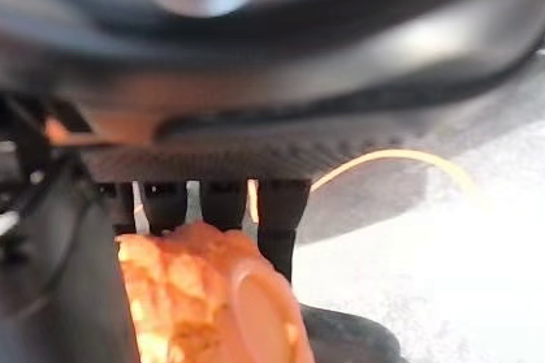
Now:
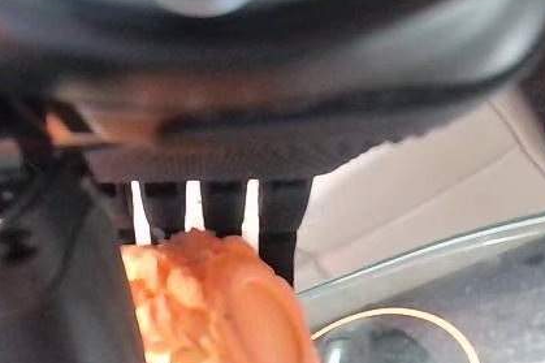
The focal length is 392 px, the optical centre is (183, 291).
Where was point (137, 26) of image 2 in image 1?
on the gripper
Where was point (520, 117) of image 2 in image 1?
hidden
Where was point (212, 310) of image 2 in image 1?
moved
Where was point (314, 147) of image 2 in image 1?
on the gripper
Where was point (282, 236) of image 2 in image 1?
on the gripper
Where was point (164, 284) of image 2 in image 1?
moved
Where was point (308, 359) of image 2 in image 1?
moved
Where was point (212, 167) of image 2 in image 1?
on the gripper
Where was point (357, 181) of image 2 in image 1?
hidden
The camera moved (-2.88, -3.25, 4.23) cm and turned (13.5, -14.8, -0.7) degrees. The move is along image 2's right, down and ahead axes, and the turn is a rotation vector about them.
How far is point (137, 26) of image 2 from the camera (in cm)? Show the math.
In image 1: it moves with the camera, so can't triangulate
Depth ≈ 4.6 cm
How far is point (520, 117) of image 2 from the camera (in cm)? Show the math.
In image 1: hidden, so can't triangulate
Depth ≈ 39.9 cm
